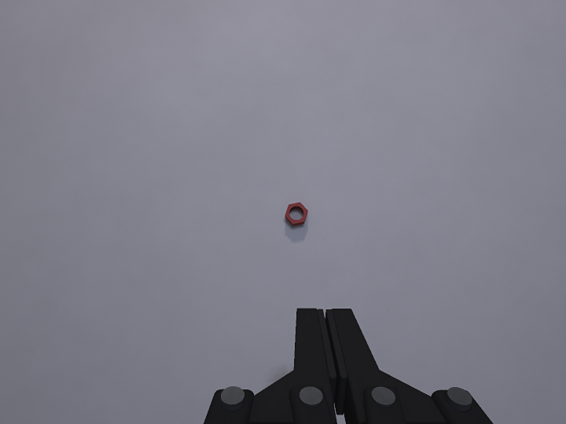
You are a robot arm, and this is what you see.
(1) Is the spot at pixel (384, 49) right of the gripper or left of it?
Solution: right
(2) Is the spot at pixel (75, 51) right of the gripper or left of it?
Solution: left
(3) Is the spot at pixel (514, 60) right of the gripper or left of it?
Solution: right
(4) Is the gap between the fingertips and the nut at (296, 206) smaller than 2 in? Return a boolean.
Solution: false
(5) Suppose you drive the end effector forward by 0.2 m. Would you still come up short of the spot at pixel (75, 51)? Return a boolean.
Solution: false
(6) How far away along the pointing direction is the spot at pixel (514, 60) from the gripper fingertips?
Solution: 12.7 cm
